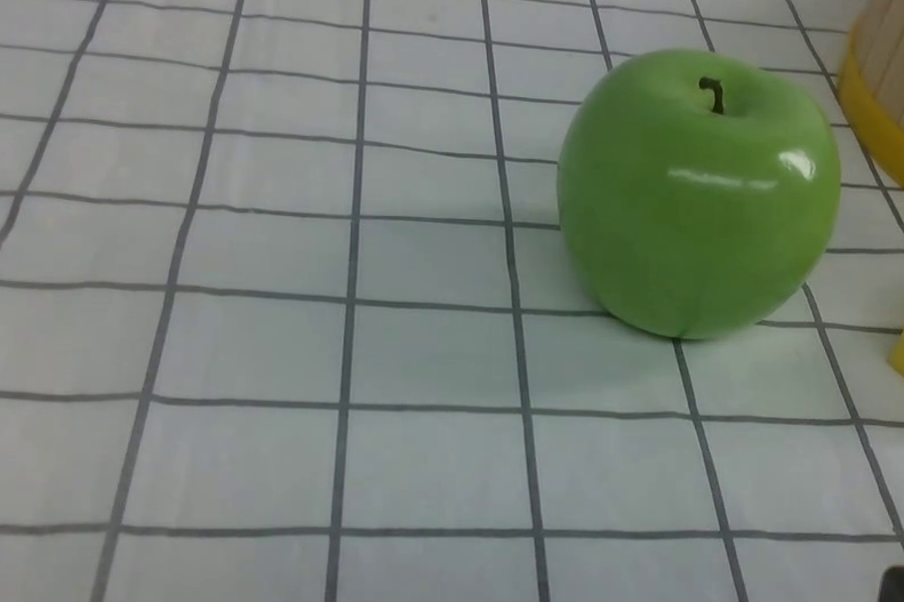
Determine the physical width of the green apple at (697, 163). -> 7.6 centimetres.
